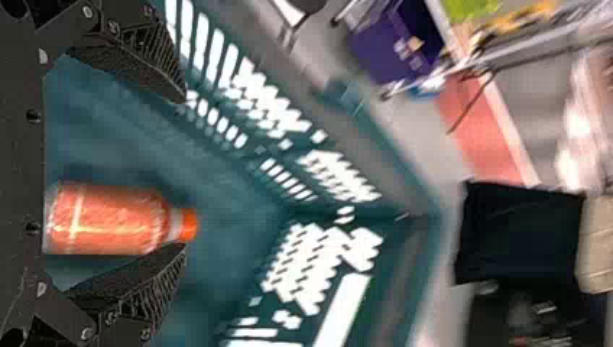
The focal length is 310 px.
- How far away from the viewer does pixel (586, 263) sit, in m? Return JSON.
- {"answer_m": 1.830}
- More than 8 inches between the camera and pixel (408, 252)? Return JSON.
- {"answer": true}
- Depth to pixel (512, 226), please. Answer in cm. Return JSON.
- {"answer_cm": 211.0}
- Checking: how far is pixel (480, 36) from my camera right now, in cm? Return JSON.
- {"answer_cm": 170.5}
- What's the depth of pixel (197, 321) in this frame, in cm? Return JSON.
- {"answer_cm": 38.8}
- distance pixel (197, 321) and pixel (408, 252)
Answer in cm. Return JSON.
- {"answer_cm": 27.5}
